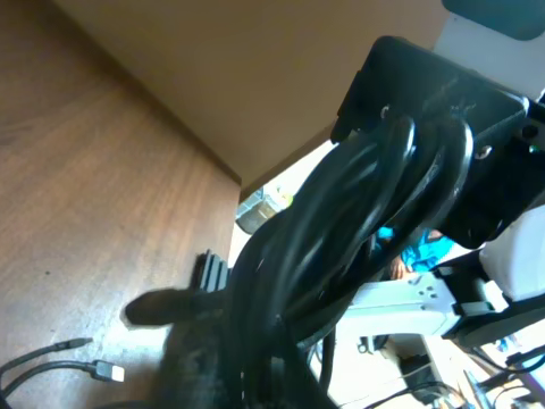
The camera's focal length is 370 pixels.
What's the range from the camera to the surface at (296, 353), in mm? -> 72 mm
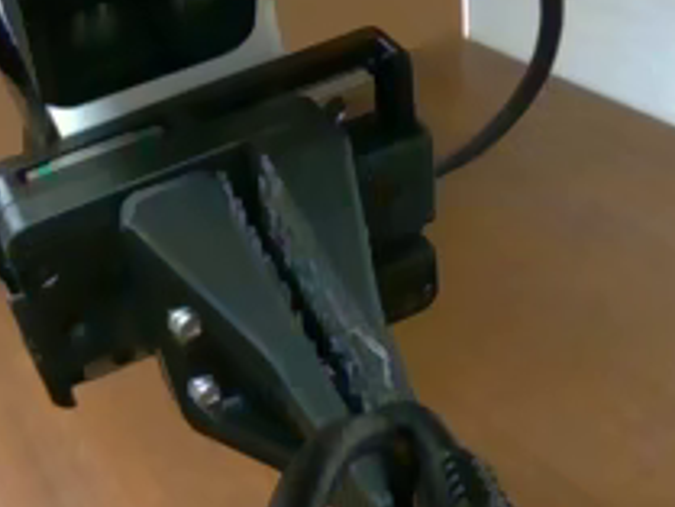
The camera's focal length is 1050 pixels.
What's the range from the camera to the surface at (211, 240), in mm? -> 202 mm
